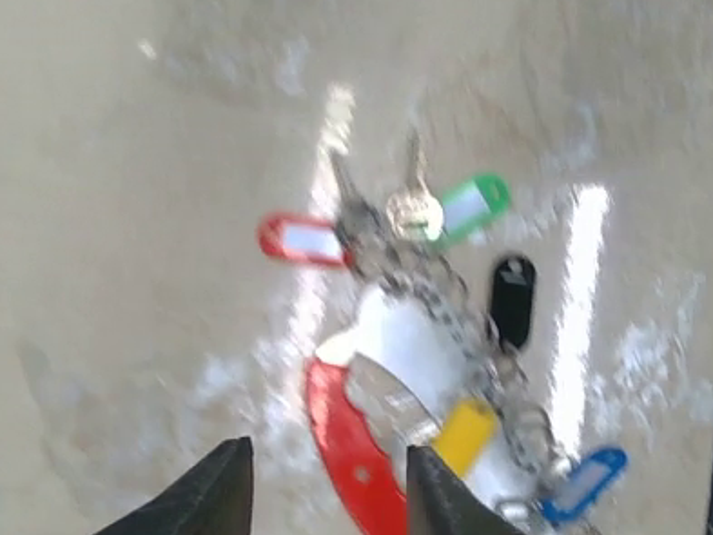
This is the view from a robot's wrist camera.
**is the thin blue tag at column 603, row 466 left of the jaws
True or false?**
false

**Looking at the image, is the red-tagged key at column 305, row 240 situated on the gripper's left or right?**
left

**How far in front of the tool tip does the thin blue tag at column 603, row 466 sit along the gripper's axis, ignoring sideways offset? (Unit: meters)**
Roughly 0.095m.

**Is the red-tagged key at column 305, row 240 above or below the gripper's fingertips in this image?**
The red-tagged key at column 305, row 240 appears above the gripper's fingertips in the image.

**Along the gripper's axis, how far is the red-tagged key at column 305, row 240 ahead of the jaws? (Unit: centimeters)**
About 18.7cm, forward only.

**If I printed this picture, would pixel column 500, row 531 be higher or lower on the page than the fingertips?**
Pixel column 500, row 531 is lower in the picture.

